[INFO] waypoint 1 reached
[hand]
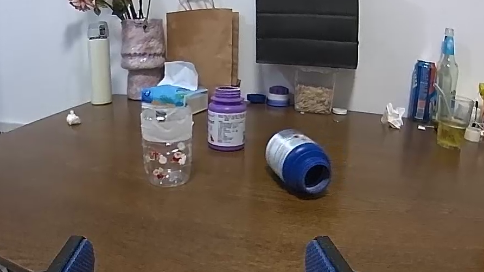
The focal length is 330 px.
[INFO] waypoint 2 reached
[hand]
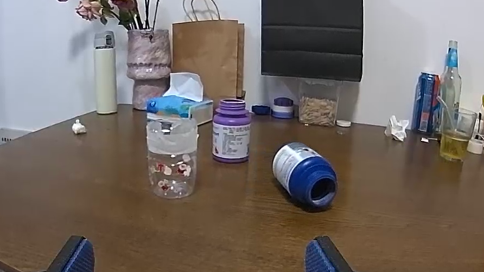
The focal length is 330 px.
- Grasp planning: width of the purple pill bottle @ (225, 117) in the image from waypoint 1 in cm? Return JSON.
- {"estimate_cm": 6.1}
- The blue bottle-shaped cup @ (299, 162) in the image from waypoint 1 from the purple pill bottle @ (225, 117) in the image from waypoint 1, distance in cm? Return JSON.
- {"estimate_cm": 17.7}
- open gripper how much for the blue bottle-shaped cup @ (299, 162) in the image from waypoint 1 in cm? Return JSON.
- {"estimate_cm": 6.6}
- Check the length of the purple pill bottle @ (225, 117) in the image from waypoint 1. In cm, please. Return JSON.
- {"estimate_cm": 10.5}
